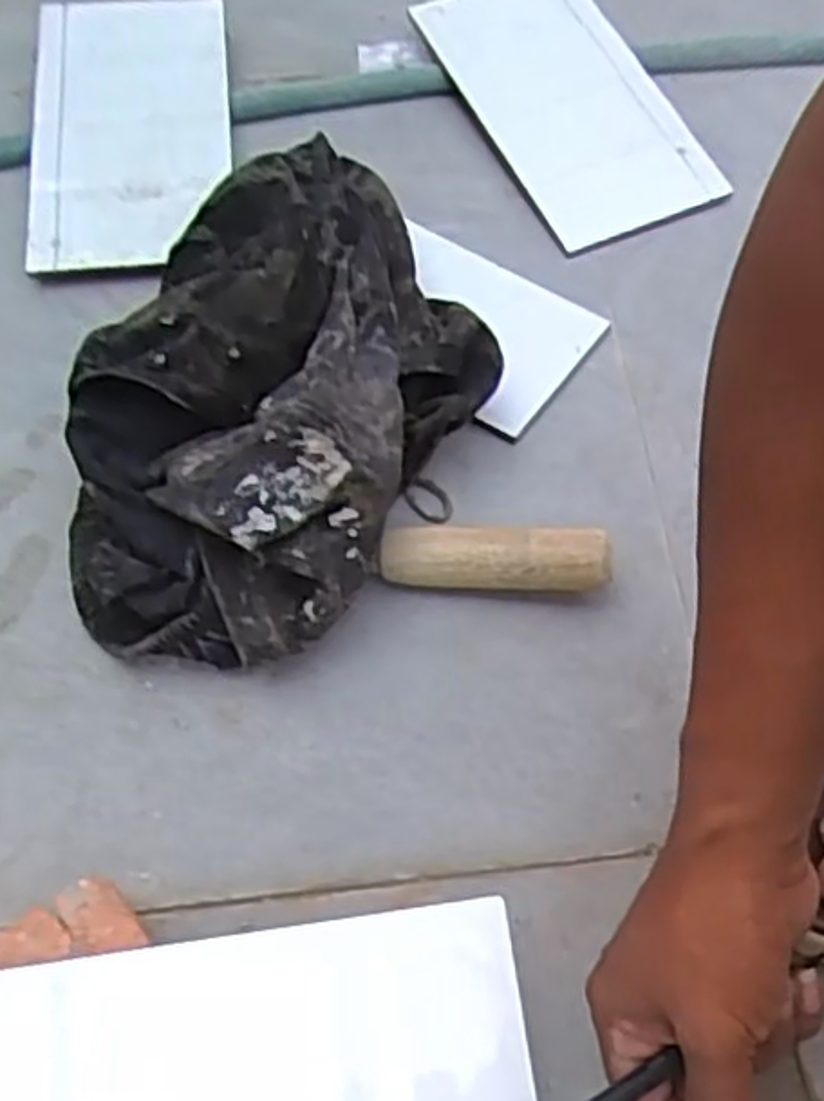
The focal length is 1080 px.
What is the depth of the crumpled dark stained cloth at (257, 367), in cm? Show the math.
Edges: (409, 239), (81, 620)
Real size: about 27.7 cm
Size in pixels = sqrt((409 - 81)^2 + (620 - 239)^2) = 503 px
Depth = focal length * real size / size in pixels = 1080 * 27.7 / 503 = 59.5 cm
